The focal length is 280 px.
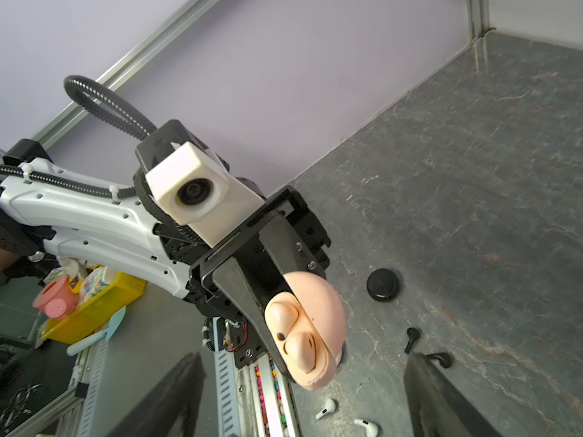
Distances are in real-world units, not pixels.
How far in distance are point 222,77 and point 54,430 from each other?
0.84m

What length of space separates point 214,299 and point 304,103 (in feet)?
1.80

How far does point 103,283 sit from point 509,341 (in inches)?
33.51

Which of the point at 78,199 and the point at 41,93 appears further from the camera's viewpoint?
the point at 41,93

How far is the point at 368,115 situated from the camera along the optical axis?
71.3cm

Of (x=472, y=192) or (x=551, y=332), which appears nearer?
(x=551, y=332)

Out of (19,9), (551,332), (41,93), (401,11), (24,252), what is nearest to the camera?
(551,332)

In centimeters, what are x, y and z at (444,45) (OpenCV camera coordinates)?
(38.0, -40.2, 66.6)

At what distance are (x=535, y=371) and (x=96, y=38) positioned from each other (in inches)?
31.15

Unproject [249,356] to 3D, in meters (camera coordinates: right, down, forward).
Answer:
(-0.070, 0.220, 0.492)

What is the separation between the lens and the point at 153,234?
33.2 centimetres

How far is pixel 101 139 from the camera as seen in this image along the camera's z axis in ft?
1.97

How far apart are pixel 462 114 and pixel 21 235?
720mm

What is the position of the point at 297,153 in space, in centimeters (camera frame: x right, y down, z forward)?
(1.7, -15.9, 71.7)

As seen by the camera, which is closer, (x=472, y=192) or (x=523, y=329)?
(x=523, y=329)

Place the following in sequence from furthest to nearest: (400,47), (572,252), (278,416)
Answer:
1. (400,47)
2. (278,416)
3. (572,252)

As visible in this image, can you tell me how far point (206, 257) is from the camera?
214 millimetres

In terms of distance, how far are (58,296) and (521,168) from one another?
3.406 feet

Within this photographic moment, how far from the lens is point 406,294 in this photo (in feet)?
1.36

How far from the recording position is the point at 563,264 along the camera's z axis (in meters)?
0.33

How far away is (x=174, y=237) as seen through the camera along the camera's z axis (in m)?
0.32

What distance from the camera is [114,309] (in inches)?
30.91

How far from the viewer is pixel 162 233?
1.063 ft
